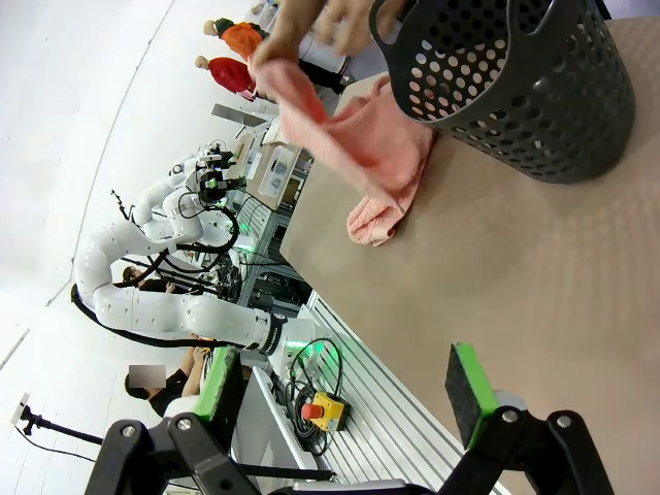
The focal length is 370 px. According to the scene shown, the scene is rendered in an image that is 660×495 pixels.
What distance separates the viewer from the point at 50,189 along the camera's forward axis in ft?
10.284

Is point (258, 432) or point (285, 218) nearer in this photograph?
point (258, 432)

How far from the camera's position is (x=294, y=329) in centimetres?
108.8

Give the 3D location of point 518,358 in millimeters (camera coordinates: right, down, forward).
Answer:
(212, 118, 376)

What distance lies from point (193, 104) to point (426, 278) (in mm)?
3662

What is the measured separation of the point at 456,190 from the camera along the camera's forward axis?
1.829ft

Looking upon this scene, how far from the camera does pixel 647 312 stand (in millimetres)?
255

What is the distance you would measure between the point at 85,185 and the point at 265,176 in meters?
2.357

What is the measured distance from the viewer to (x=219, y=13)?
3208 millimetres

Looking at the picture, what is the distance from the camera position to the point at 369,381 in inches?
32.60

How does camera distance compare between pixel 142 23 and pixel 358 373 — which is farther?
pixel 142 23

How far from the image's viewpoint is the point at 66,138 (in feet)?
10.006

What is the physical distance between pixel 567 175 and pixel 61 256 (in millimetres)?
4475

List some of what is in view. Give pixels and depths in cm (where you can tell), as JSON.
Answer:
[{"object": "towel", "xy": [356, 155]}, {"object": "basket", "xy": [517, 83], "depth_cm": 23.7}]

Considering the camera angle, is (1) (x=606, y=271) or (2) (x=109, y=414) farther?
(2) (x=109, y=414)

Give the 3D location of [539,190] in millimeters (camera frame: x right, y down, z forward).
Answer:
(262, -81, 414)

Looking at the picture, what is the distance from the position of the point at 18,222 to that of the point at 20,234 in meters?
0.144

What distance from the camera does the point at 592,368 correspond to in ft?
0.954
